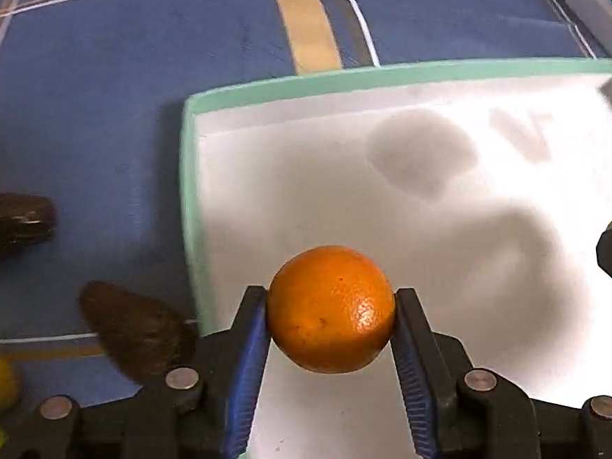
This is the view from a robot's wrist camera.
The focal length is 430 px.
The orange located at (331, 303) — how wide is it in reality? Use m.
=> 0.032 m.
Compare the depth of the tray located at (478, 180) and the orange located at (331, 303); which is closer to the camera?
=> The orange.
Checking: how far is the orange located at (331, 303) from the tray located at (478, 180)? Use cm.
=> 13.8 cm.
